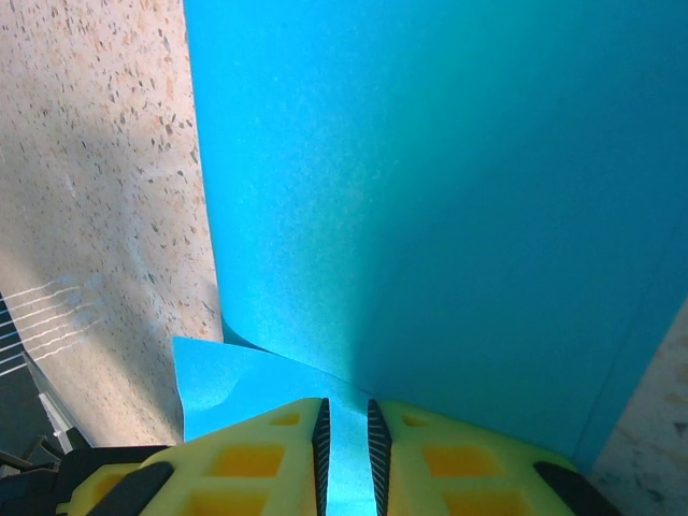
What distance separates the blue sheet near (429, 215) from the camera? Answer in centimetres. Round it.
It's roughly 7 centimetres from the lens.
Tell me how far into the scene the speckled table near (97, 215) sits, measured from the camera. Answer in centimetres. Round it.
Maybe 18 centimetres.
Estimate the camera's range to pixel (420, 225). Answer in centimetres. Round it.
7 centimetres, roughly.
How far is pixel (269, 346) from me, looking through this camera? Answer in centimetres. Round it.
It's roughly 11 centimetres from the lens.
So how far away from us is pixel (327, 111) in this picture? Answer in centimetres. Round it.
It's roughly 7 centimetres from the lens.
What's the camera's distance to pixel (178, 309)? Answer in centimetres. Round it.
Its depth is about 15 centimetres.
